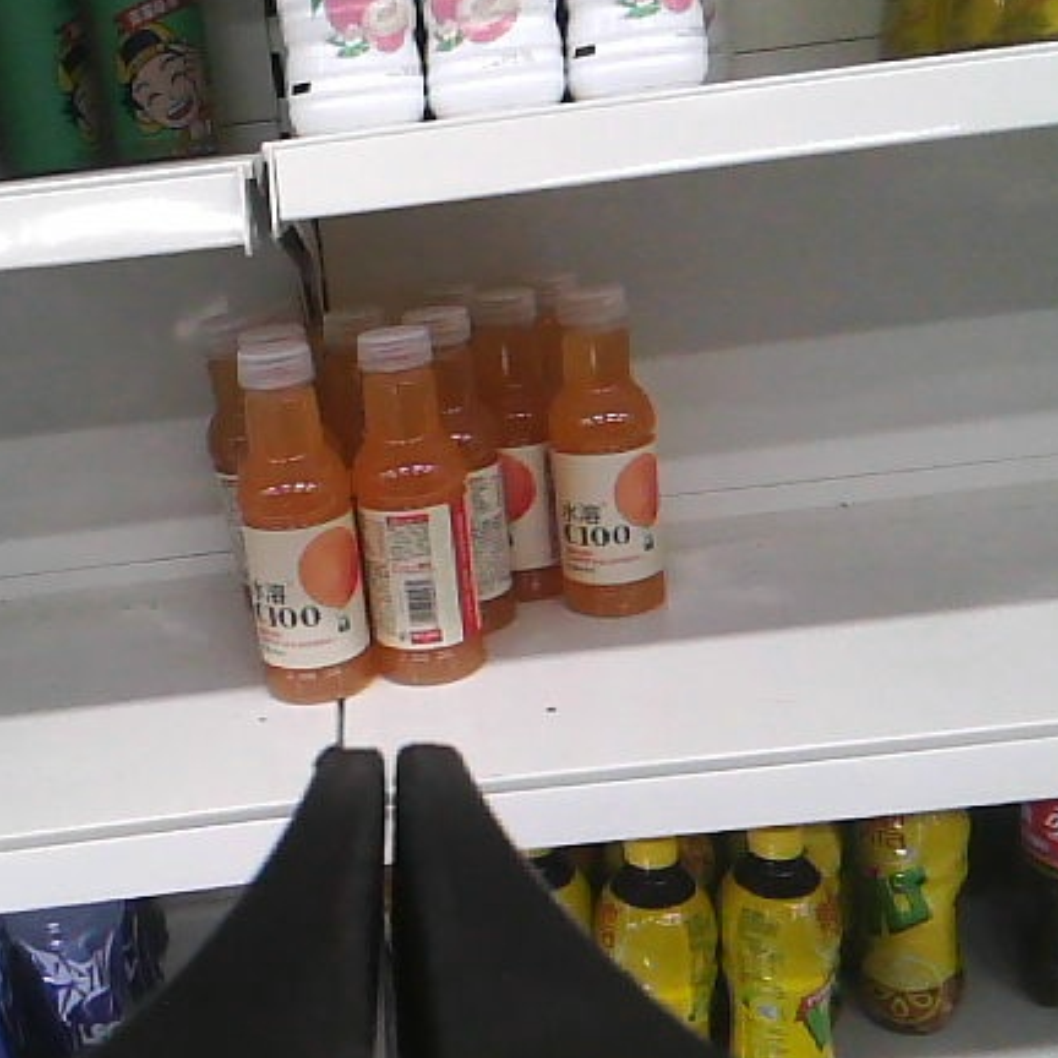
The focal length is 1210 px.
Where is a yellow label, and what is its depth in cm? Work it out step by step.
Location: (909, 853)
Edge pixels: (863, 920), (956, 920)
Apparent size = 956 - 863 = 93 px
Real size: about 5.6 cm
Distance from the camera = focal length * real size / apparent size = 1210 * 5.6 / 93 = 72.9 cm
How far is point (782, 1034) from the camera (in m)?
0.681
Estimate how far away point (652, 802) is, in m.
0.564
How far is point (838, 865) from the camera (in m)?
0.701
